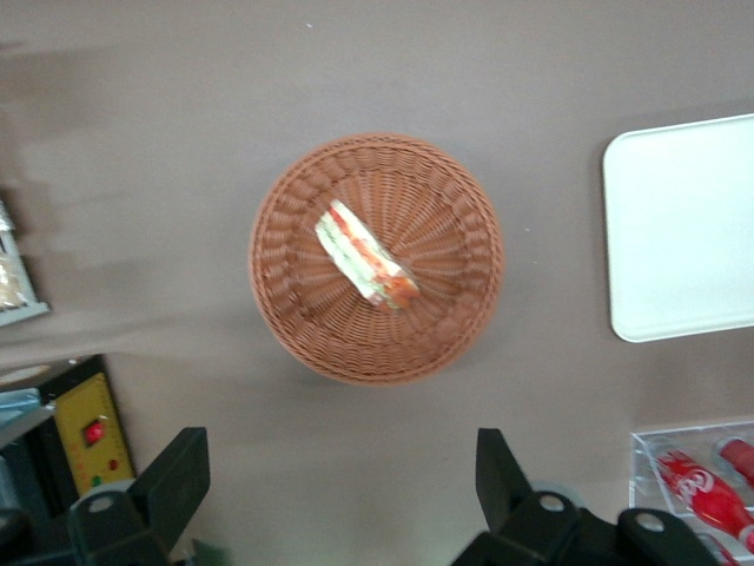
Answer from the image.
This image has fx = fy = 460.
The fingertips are 42.3 centimeters off the table.
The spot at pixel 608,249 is 0.0 centimeters above the table.
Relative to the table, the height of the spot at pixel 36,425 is 13.5 centimeters.
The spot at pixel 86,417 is 6.0 centimeters above the table.
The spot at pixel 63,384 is 7.8 centimeters above the table.
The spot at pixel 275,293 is 3.6 centimeters above the table.
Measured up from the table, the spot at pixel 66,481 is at 11.7 centimeters.
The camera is 57.3 centimeters above the table.
